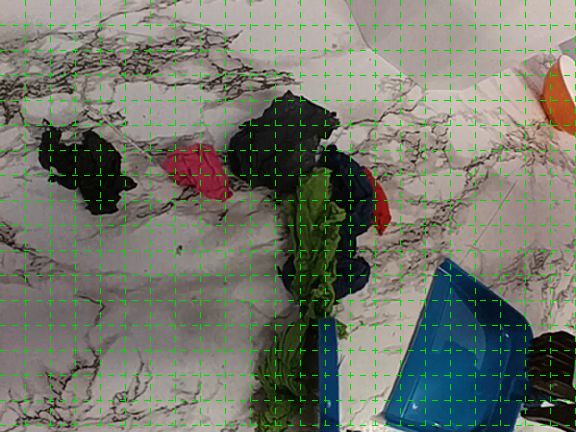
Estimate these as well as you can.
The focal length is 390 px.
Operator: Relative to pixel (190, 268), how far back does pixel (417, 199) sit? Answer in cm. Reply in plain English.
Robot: Pixel (417, 199) sits 7.5cm further back.
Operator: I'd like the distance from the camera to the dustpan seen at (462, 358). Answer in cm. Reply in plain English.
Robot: That's 25.7cm.
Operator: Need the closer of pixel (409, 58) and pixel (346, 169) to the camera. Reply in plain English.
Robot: That would be pixel (346, 169).
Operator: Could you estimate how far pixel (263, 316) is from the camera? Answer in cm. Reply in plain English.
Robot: Roughly 21.3cm.
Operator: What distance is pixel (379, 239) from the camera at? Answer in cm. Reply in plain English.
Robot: 25.7cm.
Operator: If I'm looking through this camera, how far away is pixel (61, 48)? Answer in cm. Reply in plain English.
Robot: Around 20.7cm.
